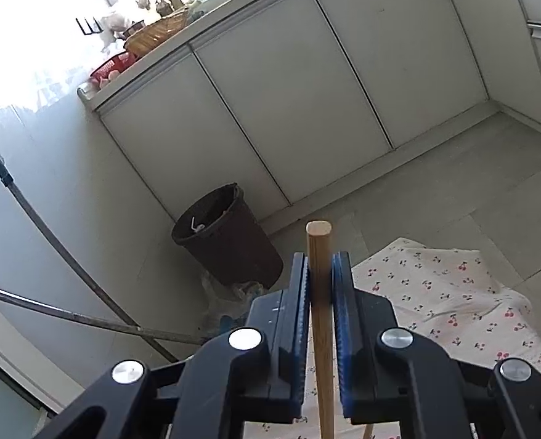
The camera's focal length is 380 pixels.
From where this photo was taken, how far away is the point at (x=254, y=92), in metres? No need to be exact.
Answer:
1.12 m
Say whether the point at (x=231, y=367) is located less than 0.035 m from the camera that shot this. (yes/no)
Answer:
No
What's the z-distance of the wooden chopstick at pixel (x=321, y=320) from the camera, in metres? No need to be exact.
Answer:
0.12 m
